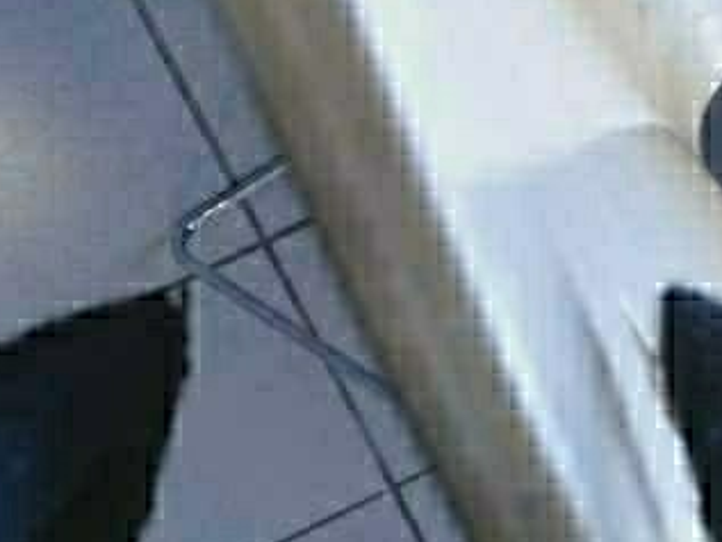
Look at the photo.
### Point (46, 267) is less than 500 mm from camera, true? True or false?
false

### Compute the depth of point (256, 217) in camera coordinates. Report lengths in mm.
1027 mm

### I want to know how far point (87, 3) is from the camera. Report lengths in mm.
913 mm

